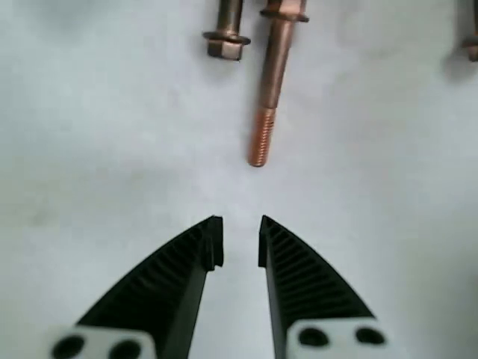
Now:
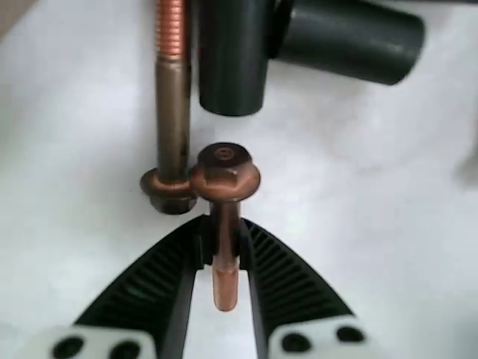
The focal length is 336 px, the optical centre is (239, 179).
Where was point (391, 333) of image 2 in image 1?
[396, 265]
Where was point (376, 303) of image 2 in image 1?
[381, 223]
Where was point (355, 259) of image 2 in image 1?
[360, 166]
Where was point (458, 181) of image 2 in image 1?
[449, 87]
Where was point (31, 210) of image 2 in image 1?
[93, 85]
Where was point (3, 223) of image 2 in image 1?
[67, 96]
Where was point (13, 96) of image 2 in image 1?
out of view
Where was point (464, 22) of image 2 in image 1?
out of view
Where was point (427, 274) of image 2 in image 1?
[428, 191]
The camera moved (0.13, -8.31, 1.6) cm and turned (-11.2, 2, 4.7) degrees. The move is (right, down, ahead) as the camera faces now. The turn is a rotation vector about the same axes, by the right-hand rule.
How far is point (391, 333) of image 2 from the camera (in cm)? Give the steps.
Same point in image 1: (396, 265)
Lens distortion: small
With the camera's turn undone = (396, 265) rotated by (11.2, -2, -4.7) degrees = (382, 185)
Parallax in y = 185 - 333 = -148 px
Pixels from centre = 185 - 179 = 6 px
Depth = (focal length * move down - pixels from centre * move ahead) / parallax = (336 * (-8.31) - 6 * 1.6) / (-148) = (-2792.16 - 9.6) / (-148) = -2801.76 / (-148) = 18.9 cm
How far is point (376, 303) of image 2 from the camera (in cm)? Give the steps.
Same point in image 1: (381, 223)
Lens distortion: small
With the camera's turn undone = (381, 223) rotated by (11.2, -2, -4.7) degrees = (367, 146)
Parallax in y = 146 - 303 = -157 px
Pixels from centre = 146 - 179 = -33 px
Depth = (focal length * move down - pixels from centre * move ahead) / parallax = (336 * (-8.31) - (-33) * 1.6) / (-157) = (-2792.16 - (-52.8)) / (-157) = -2739.36 / (-157) = 17.4 cm
